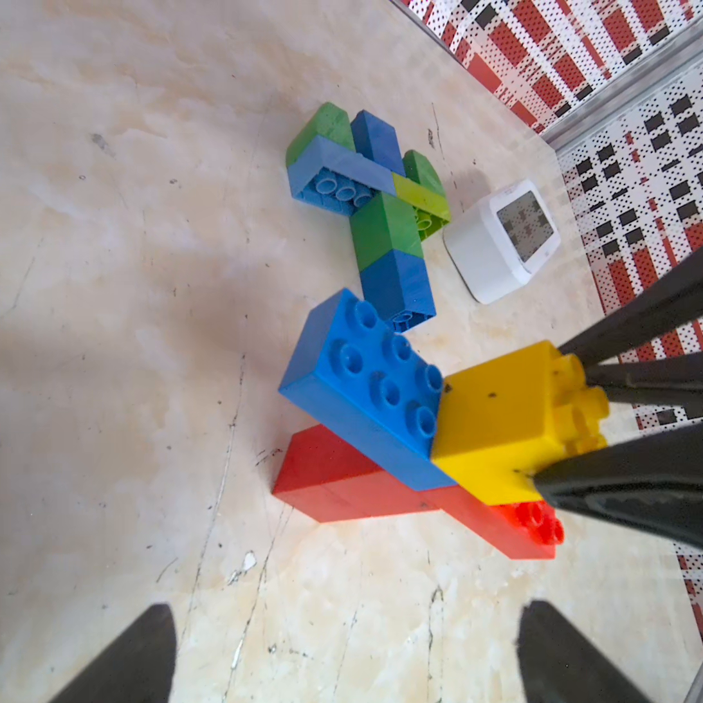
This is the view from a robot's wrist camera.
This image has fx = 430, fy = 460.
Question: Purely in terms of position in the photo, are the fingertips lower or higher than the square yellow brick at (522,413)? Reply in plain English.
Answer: The fingertips are lower in the photo.

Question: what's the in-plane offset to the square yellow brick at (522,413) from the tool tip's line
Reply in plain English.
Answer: 0.048 metres to the right and 0.027 metres up, then it's aligned.

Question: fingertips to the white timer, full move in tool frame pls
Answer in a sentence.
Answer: Head 0.125 metres to the right, 0.025 metres up and 0.298 metres forward.

